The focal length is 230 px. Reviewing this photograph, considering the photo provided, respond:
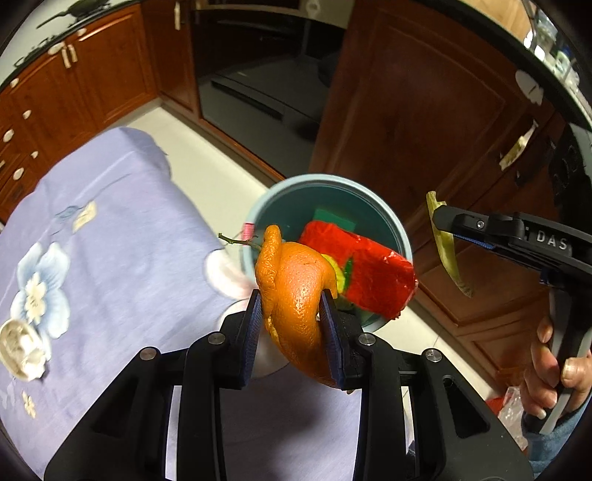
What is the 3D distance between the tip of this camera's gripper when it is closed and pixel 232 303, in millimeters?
72

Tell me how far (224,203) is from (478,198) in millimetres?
778

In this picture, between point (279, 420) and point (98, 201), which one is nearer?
point (279, 420)

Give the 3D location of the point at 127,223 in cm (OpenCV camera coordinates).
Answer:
(-17.6, -1.8, 20.1)

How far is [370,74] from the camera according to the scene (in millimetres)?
311

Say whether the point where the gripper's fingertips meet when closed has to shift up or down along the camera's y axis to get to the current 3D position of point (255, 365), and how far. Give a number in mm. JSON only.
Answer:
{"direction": "down", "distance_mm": 65}

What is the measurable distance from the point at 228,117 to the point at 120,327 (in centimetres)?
77.9

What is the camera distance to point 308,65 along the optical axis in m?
0.380

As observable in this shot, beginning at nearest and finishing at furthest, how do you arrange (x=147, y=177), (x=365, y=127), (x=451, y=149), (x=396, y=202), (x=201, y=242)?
1. (x=201, y=242)
2. (x=147, y=177)
3. (x=451, y=149)
4. (x=365, y=127)
5. (x=396, y=202)

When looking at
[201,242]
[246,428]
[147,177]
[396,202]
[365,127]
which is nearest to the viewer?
[246,428]

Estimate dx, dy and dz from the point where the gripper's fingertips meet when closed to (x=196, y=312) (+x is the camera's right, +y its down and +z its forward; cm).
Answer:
(-7.8, 2.6, 4.4)

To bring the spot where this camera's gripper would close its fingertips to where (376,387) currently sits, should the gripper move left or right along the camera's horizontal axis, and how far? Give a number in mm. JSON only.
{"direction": "right", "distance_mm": 25}

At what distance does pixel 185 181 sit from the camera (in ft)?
2.760

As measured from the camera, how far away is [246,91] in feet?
1.847

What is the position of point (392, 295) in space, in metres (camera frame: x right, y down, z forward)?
(0.117, 0.063, 0.236)

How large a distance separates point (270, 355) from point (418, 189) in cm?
42.6

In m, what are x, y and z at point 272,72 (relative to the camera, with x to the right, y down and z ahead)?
(-0.042, -0.419, 0.454)

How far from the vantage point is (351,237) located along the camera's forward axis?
0.292 m

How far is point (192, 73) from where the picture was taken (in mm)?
652

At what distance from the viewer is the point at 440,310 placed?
0.575 meters

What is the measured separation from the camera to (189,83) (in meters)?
0.709

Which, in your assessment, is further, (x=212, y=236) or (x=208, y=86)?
(x=208, y=86)

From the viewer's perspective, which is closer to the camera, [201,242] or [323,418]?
[323,418]

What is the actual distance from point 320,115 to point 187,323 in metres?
0.492

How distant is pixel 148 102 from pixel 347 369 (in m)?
1.512

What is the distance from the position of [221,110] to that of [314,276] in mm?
836

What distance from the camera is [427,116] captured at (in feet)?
0.971
